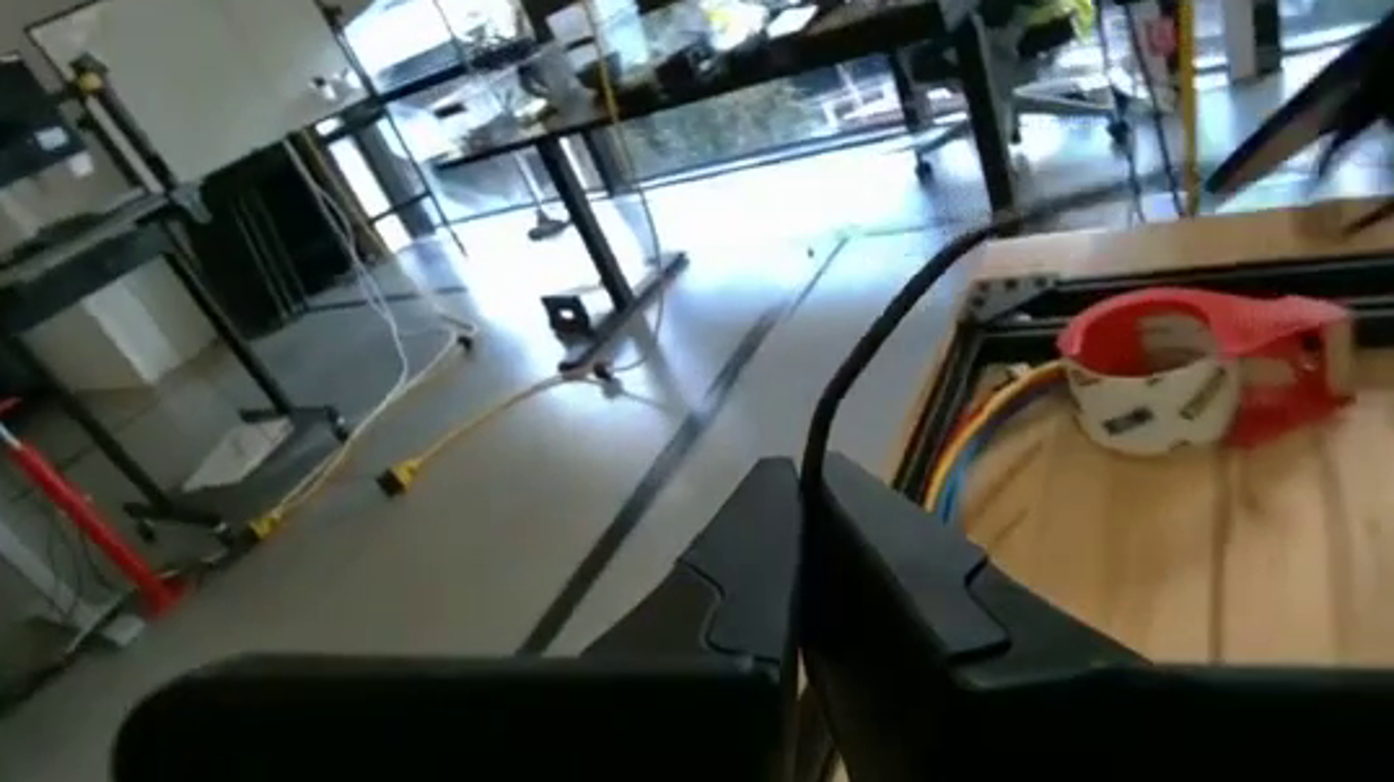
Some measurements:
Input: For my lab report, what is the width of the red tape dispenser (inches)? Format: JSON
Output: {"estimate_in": 3.3}
